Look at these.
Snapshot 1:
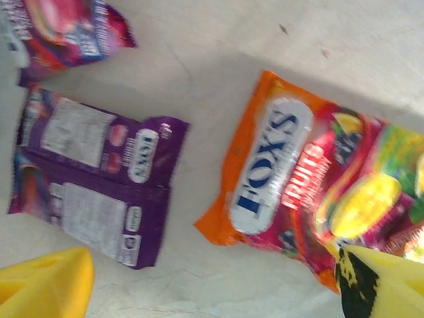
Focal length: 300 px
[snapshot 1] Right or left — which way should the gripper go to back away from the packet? left
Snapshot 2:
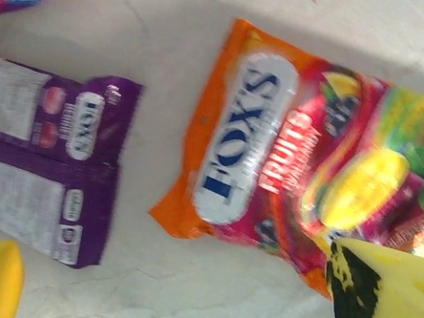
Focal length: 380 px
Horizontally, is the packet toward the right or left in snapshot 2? right
